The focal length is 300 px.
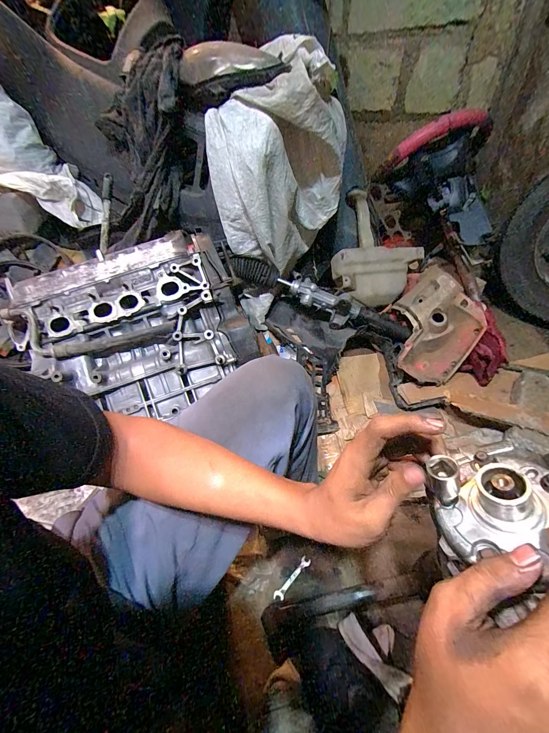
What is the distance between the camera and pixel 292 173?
814mm

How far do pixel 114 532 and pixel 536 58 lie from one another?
160.6 centimetres

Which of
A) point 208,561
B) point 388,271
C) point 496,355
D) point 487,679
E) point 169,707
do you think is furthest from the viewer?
point 388,271

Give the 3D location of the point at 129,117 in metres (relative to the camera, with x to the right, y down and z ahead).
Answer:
(-0.394, -0.676, 0.821)

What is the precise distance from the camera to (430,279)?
93.2 cm

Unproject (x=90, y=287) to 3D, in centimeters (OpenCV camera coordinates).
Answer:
(-42.7, -18.3, 70.1)

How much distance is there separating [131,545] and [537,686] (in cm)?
39.0

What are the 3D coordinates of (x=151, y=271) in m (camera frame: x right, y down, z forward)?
(-0.291, -0.225, 0.719)

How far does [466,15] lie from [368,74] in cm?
28.7

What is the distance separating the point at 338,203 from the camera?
897 mm

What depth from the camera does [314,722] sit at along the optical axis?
18.33 inches

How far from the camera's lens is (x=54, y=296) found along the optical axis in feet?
2.27

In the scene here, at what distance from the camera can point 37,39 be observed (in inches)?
35.09

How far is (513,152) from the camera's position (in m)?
1.06

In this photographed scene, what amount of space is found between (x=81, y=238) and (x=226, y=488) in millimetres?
1094

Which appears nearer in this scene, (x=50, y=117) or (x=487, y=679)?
(x=487, y=679)

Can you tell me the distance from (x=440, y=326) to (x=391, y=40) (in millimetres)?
943

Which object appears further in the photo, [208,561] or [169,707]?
[169,707]

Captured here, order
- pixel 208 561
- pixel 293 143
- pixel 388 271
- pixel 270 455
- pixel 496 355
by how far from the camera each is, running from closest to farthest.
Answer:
pixel 270 455
pixel 208 561
pixel 293 143
pixel 496 355
pixel 388 271

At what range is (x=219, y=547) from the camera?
419mm

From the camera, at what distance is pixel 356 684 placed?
48.9 centimetres

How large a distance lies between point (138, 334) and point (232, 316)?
22.5 centimetres
